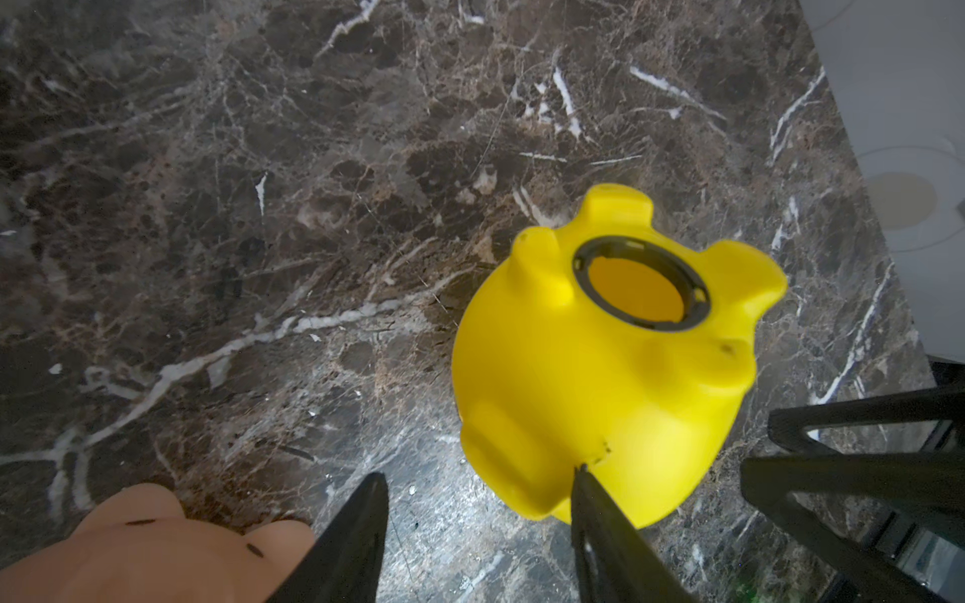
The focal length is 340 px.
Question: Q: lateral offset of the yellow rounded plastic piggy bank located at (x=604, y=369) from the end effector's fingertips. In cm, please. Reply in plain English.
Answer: The lateral shift required before the jaws line up with the yellow rounded plastic piggy bank located at (x=604, y=369) is 3.7 centimeters right.

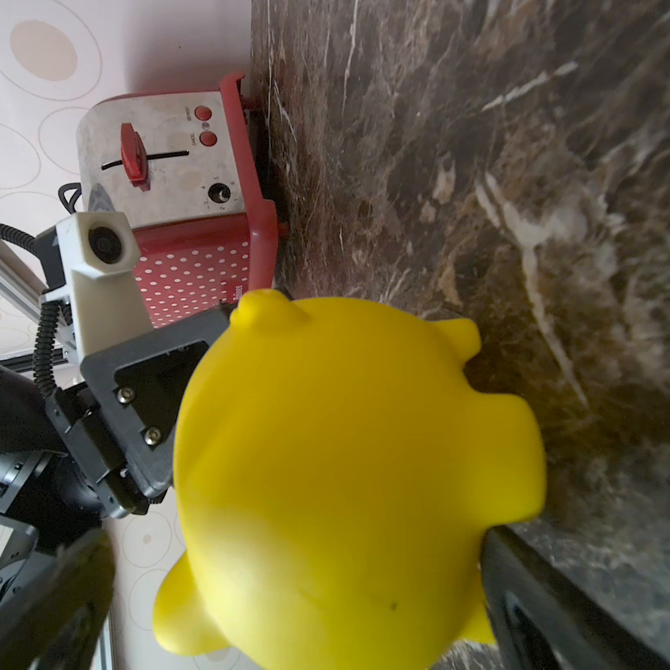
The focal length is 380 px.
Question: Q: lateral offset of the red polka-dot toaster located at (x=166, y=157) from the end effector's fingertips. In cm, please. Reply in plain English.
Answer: The lateral shift required before the jaws line up with the red polka-dot toaster located at (x=166, y=157) is 12.5 centimeters left.

